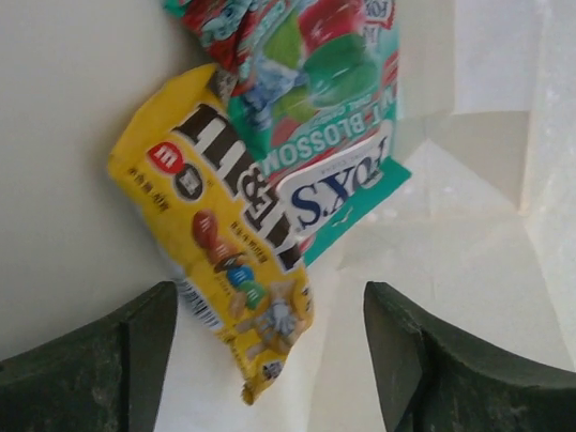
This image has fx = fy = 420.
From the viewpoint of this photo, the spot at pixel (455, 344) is 8.4 cm away.
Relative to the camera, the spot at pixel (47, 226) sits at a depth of 12.3 cm.
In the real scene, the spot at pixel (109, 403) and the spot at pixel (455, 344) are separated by 7.2 cm, point to point.
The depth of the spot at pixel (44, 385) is 6.3 cm.
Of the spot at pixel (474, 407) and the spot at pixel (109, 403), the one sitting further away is the spot at pixel (109, 403).
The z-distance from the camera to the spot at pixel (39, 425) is 6.1 cm.
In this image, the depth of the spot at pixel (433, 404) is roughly 7.8 cm.
